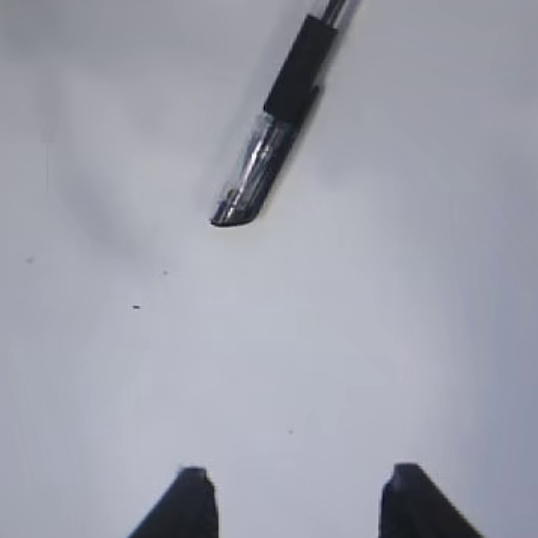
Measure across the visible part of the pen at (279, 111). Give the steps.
Real span ≈ 1.3 cm
Opposite edges: (263, 104), (303, 123)
Span in pixels = √((303 - 263)² + (123 - 104)²) = 44 px
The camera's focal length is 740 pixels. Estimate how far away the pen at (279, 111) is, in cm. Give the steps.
Distance = focal length · real span / span in pixels = 740 · 1.3 / 44 = 21.9 cm
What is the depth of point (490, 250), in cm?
22.8
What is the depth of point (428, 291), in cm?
23.6
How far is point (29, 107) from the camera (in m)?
0.247
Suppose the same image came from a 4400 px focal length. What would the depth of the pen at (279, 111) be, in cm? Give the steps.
Distance = focal length · real span / span in pixels = 4400 · 1.3 / 44 = 130.0 cm
